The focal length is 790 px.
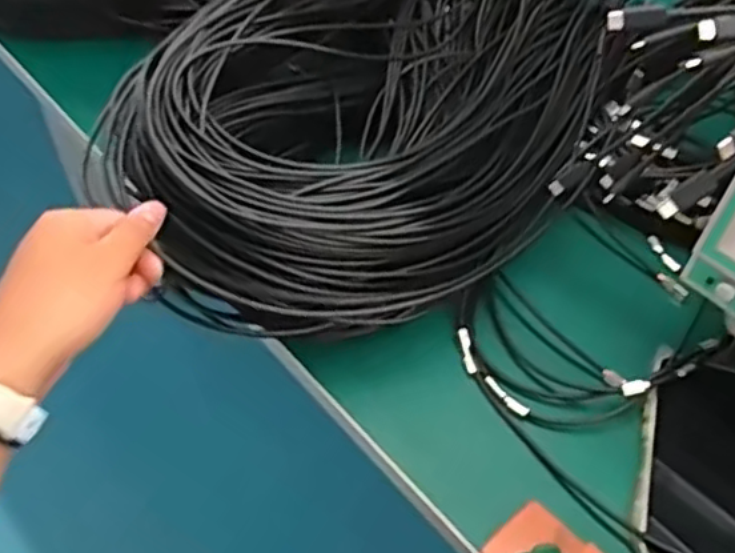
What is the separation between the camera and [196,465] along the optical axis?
45.53 inches

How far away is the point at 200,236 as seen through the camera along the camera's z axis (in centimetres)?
47.8

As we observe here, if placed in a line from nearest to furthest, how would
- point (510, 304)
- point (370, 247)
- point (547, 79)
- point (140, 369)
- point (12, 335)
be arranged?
point (12, 335)
point (370, 247)
point (510, 304)
point (547, 79)
point (140, 369)

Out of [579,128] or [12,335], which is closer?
[12,335]

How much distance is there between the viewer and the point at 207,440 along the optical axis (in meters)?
1.161

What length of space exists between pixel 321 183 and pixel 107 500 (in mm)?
765

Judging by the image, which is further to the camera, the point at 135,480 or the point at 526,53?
the point at 135,480

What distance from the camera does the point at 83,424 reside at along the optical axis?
3.577 ft

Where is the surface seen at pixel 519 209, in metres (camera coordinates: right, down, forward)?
(0.107, -0.047, 0.550)

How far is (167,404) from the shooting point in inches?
44.91

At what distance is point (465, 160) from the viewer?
21.61 inches

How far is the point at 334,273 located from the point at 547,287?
0.617 feet

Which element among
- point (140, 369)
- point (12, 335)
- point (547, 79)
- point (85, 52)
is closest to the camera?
point (12, 335)

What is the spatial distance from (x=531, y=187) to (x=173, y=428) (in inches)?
29.61

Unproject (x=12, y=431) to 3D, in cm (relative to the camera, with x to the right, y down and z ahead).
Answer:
(-16.9, 7.4, 39.7)

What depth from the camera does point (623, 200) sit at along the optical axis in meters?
0.621

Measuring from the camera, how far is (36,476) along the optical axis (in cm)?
105.9

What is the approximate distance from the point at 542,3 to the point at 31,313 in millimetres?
502

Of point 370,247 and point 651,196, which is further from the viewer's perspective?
point 651,196

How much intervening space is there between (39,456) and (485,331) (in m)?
0.734

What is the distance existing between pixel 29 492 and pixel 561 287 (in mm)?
788

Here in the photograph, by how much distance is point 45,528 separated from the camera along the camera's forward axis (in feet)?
3.503

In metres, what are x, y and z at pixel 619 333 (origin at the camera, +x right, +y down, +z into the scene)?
(0.188, 0.043, 0.579)
